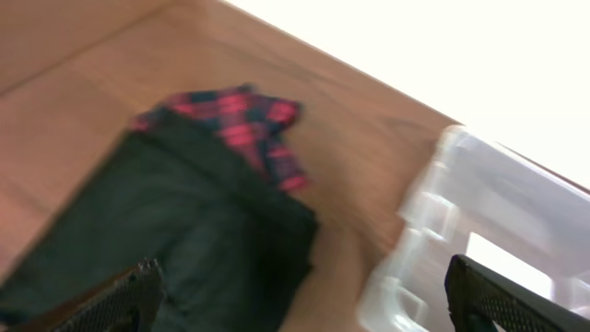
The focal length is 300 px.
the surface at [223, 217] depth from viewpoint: 0.349 meters
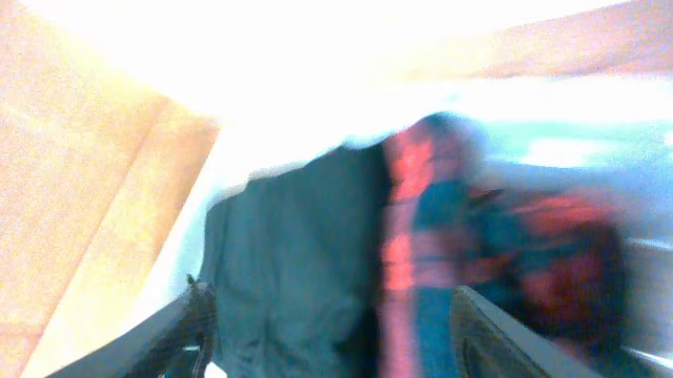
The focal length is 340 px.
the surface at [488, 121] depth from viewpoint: 0.332 meters
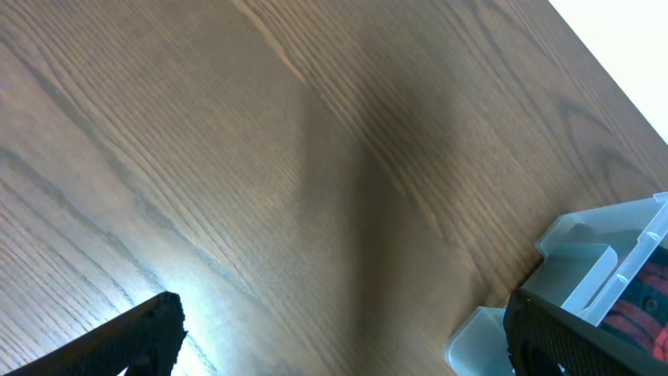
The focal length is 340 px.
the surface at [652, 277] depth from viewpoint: 0.299 meters
